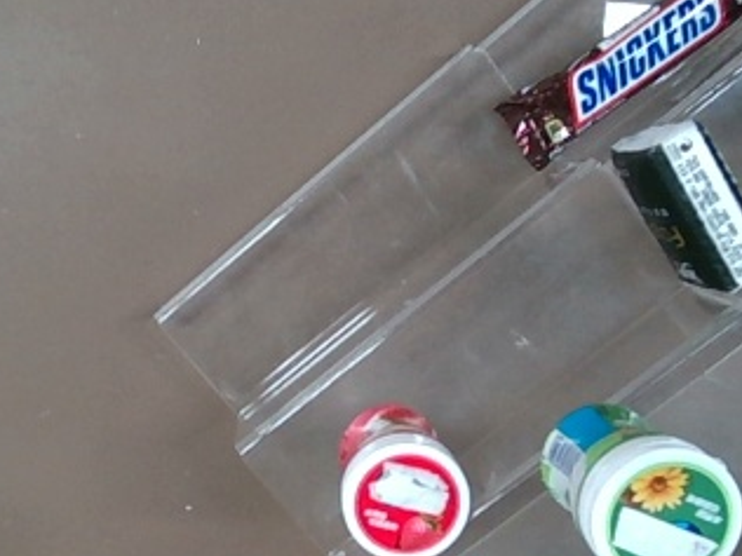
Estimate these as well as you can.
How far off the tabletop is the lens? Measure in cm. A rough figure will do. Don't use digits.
fifty-four centimetres

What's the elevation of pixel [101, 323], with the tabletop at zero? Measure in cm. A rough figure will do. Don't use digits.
zero centimetres

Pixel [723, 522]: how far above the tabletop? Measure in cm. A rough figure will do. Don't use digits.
twenty-three centimetres

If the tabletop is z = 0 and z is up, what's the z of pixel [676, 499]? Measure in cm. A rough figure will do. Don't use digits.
twenty-three centimetres

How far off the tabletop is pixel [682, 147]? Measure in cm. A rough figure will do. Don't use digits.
fourteen centimetres

